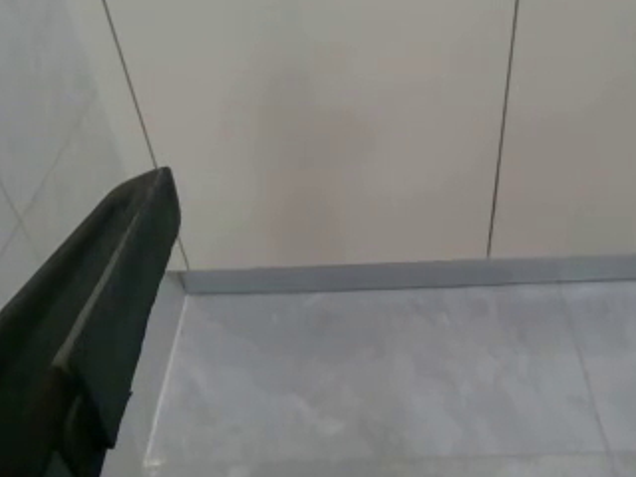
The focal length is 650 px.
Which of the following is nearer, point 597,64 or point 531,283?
point 597,64

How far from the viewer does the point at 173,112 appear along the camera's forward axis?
717 mm

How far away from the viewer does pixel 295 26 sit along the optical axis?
25.24 inches

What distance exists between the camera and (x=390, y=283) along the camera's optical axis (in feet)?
3.164

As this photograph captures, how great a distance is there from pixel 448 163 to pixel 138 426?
485 millimetres

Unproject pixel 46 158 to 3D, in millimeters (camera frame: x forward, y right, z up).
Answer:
(608, -247, 74)

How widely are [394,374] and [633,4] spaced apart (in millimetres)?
532

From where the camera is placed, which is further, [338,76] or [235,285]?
[235,285]

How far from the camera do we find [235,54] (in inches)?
26.20

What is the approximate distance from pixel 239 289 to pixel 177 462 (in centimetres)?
26.9

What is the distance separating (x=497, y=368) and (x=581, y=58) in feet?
1.387

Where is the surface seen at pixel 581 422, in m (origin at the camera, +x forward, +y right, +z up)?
(0.794, 0.329, -0.231)

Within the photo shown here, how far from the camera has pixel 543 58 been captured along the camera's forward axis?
2.131ft

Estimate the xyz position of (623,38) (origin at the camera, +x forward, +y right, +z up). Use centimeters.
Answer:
(63.0, 31.0, 20.4)

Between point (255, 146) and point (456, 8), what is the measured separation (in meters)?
0.269

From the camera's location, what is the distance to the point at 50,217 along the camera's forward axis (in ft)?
2.017

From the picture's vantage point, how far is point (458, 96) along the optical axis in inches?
27.01

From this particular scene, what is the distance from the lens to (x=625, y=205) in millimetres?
784

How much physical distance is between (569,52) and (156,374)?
642 mm

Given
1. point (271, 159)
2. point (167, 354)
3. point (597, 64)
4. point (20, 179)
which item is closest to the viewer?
point (20, 179)

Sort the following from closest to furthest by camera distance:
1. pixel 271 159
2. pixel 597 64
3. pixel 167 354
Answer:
pixel 597 64, pixel 271 159, pixel 167 354

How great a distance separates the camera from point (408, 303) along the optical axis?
3.135ft
